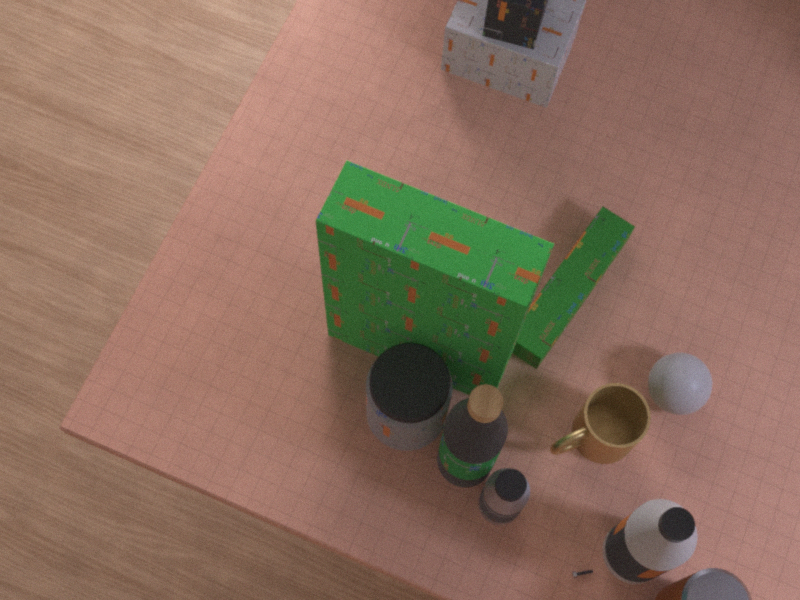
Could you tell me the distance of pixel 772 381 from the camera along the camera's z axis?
1210 millimetres

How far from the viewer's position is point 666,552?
995 millimetres

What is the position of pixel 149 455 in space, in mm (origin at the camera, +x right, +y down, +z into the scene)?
(-266, 165, 1163)

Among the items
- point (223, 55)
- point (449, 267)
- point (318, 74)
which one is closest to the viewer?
point (449, 267)

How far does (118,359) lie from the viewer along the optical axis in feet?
3.94

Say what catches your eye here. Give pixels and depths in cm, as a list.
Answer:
- jar [408,396]: 106.7 cm
- bottle [650,541]: 99.8 cm

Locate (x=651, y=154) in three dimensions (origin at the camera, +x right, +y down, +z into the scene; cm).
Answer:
(30.0, -17.4, 130.7)

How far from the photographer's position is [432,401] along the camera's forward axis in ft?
3.50

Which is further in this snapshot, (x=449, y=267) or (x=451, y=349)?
(x=451, y=349)

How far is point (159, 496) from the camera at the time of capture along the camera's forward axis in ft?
6.02

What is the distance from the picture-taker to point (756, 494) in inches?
45.84

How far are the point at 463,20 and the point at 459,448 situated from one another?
0.52 metres

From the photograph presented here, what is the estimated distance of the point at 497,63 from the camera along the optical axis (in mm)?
1283

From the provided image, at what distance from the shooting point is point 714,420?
119.2 centimetres

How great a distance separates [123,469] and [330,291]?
0.91 m

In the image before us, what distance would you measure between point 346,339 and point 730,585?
1.526 feet

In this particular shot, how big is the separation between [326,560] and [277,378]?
0.70 meters

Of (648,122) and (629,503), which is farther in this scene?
(648,122)
